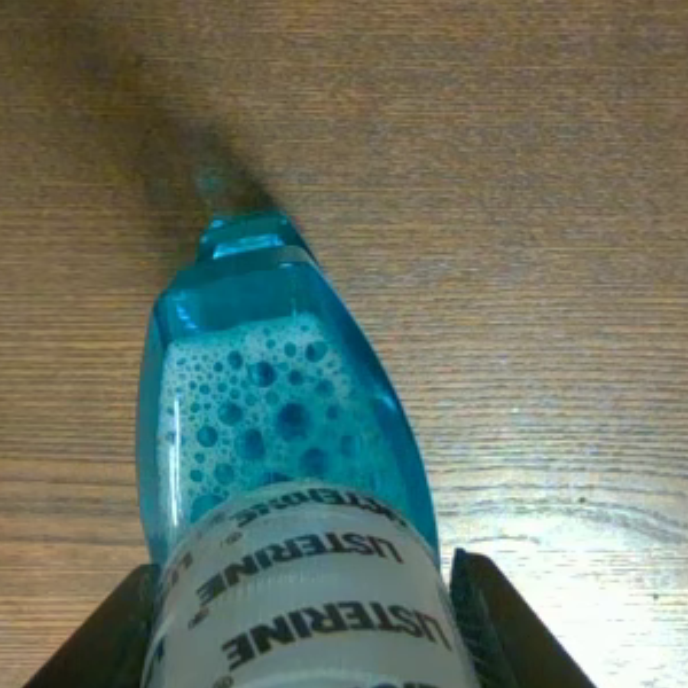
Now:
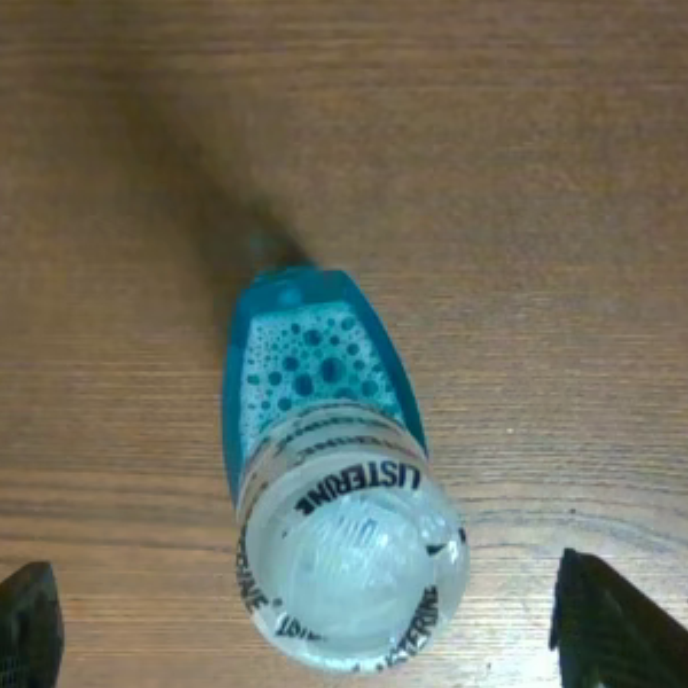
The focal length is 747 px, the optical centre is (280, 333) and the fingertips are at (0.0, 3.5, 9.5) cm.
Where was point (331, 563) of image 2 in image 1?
out of view
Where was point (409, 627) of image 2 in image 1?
out of view
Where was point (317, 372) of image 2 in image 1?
[271, 425]
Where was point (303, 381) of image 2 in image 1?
[251, 439]
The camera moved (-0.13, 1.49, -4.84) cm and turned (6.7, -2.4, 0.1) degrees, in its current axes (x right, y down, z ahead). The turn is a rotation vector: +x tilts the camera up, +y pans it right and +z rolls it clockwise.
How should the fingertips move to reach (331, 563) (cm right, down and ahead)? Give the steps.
In image 1: out of view, so can't triangulate
Estimated depth ≈ 9.8 cm
Right of the camera = (x − centre x) × depth / focal length = (331 − 280) × 9.8 / 747 = 0.7 cm
Down from the camera = (y − centre y) × depth / focal length = (563 − 333) × 9.8 / 747 = 3.0 cm
From the fingertips = (right, down, depth) − fingertips = (0.7, 3.0, 9.8) − (0.0, 3.5, 9.5) = (0.7, -0.5, 0.3) cm
Between the fingers? yes
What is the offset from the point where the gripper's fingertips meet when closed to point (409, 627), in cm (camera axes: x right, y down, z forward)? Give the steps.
In image 1: out of view, so can't triangulate
Estimated depth ≈ 9.9 cm
Right of the camera = (x − centre x) × depth / focal length = (409 − 280) × 9.9 / 747 = 1.7 cm
Down from the camera = (y − centre y) × depth / focal length = (627 − 333) × 9.9 / 747 = 3.9 cm
From the fingertips = (right, down, depth) − fingertips = (1.7, 3.9, 9.9) − (0.0, 3.5, 9.5) = (1.7, 0.4, 0.4) cm
Between the fingers? yes
